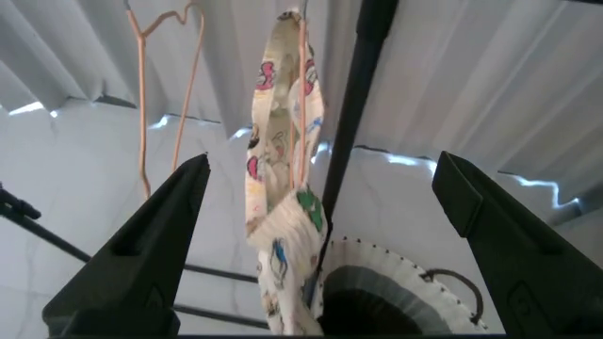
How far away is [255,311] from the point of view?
1069 mm

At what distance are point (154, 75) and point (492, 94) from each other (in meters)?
1.336

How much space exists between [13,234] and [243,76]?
43.28 inches

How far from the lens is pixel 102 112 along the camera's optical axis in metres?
1.530

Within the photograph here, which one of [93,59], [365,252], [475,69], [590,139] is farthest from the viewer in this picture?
[93,59]

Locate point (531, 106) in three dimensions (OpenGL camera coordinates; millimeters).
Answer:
(813, 221, -1062)

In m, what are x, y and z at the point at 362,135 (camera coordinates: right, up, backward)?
(0.281, 0.158, -1.392)

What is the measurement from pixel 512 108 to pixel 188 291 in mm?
1333

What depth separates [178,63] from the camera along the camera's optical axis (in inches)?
48.97

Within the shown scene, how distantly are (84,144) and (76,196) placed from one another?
0.925ft

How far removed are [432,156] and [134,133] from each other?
142.6 cm

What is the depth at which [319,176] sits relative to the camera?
1388 millimetres

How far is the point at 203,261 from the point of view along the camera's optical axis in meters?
1.161

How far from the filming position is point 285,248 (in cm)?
20.1

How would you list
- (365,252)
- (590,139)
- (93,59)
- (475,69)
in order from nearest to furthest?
(365,252) → (475,69) → (590,139) → (93,59)

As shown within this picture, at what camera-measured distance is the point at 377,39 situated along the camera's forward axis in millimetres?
200

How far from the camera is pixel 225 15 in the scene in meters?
1.023

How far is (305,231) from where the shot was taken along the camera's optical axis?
203mm

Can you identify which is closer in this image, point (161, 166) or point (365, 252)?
point (365, 252)

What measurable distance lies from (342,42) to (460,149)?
2.375 ft

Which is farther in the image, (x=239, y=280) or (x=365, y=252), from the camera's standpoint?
(x=239, y=280)

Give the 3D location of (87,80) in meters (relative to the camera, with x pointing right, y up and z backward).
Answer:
(-1.039, 0.435, -1.471)

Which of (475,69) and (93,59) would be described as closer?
(475,69)
